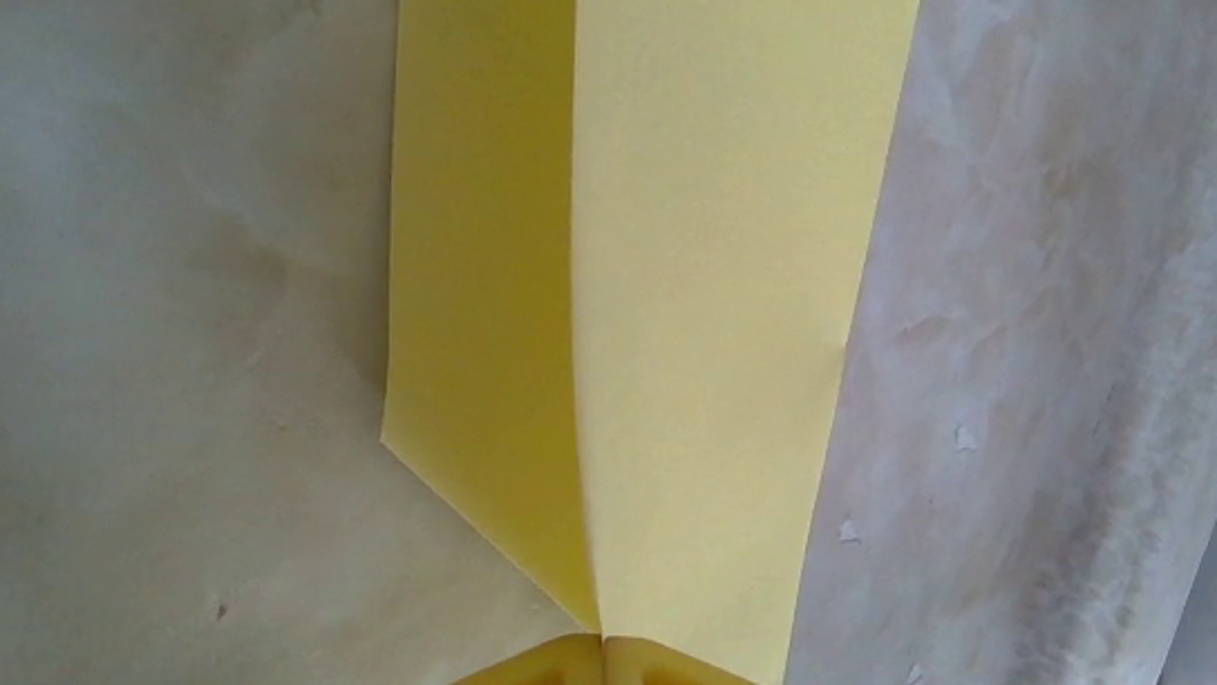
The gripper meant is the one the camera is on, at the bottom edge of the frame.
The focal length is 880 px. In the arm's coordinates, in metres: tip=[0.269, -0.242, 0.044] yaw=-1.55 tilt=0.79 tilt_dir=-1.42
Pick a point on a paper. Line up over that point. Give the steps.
Paper: at (725, 222)
Going straight down, the gripper lands at: (437, 567)
Error right in the picture ≈ 0.041 m
Error up in the picture ≈ 0.041 m
Picture right, in the arm's axes = (cos(yaw), sin(yaw)) = (cos(-1.55), sin(-1.55)) = (0.021, -1.000)
Picture up, in the arm's axes = (-sin(yaw), cos(yaw)) = (1.000, 0.021)
Move = error right × picture right + error up × picture up = 0.041 × (0.021, -1.000) + 0.041 × (1.000, 0.021) = (0.042, -0.040) m
Goal = tip + move = (0.269, -0.242) + (0.042, -0.040) = (0.311, -0.282) m
Length of the move = √(0.042² + (-0.040)²) = 0.058 m
Lined up already (within 0.02 m)? 0.058 ≥ 0.02, so no
